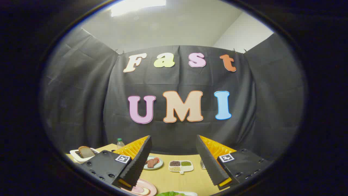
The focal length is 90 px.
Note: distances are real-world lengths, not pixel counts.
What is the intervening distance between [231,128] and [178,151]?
1.688ft

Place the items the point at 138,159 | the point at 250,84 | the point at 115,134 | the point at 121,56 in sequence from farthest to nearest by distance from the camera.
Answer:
1. the point at 121,56
2. the point at 115,134
3. the point at 250,84
4. the point at 138,159

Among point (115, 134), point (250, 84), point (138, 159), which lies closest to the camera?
point (138, 159)

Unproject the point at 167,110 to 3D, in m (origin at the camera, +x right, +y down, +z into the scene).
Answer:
(-0.071, 0.082, 0.720)

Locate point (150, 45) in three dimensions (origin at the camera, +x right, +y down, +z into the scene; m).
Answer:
(-0.480, -1.183, 1.295)

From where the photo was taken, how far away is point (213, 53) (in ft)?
2.540

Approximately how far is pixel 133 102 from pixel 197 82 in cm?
60.6

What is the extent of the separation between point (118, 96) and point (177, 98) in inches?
24.17

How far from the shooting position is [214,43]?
4.720 ft

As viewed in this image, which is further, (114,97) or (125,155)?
(114,97)

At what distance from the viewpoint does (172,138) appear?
0.699 metres

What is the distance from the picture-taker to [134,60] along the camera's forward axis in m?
0.835

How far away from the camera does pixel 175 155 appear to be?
2.081 feet

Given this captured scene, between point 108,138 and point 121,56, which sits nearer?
point 108,138

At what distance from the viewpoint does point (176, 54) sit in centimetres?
78.9

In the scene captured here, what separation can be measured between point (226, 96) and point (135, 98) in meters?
0.818

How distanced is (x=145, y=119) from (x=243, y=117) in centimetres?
87.5

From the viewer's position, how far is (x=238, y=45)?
822 mm

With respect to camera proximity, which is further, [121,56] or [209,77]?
[121,56]

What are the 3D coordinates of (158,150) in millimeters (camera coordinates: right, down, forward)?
(-164, 521, 697)

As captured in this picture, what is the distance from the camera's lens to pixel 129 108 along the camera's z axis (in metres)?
0.764

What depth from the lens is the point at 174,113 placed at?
72.0cm

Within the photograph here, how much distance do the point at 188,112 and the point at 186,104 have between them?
7.2 cm
